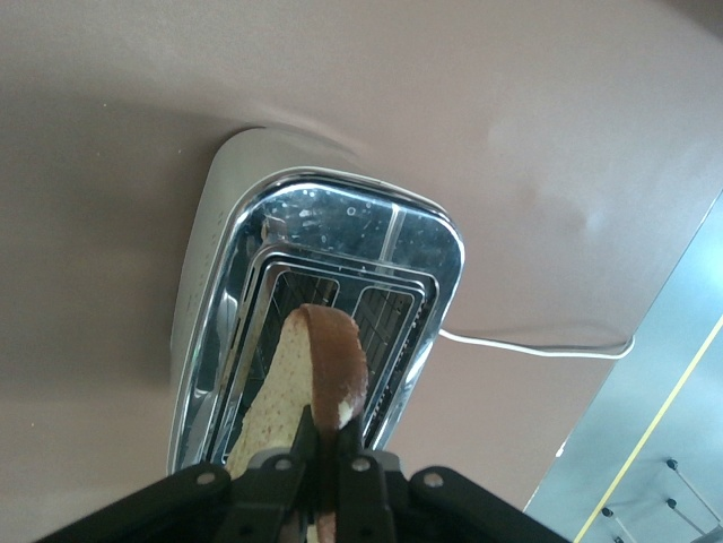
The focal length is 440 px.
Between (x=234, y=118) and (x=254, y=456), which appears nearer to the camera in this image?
(x=254, y=456)

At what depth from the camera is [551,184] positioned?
51.3cm

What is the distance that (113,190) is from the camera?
35.3cm

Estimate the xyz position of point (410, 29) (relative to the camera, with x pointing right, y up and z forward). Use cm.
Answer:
(4.1, 21.4, 38.3)

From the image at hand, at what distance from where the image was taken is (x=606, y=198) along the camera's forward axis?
0.553m

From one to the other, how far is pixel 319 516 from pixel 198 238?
24.6 cm

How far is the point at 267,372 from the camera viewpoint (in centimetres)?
26.6

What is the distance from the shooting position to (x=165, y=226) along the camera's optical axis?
379 millimetres

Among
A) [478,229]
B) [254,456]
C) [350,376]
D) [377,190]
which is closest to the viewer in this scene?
[254,456]

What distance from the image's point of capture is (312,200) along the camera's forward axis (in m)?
0.229

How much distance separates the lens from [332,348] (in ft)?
0.516

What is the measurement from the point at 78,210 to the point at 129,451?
266mm

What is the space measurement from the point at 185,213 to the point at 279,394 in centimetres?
25.6

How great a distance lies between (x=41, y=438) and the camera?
16.51 inches

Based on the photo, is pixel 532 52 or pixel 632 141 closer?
pixel 532 52

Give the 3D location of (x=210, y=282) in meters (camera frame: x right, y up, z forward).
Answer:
(-0.083, -0.005, 0.235)

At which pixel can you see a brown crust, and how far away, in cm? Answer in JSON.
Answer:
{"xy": [338, 364], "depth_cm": 15.3}

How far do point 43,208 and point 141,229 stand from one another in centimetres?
7.1
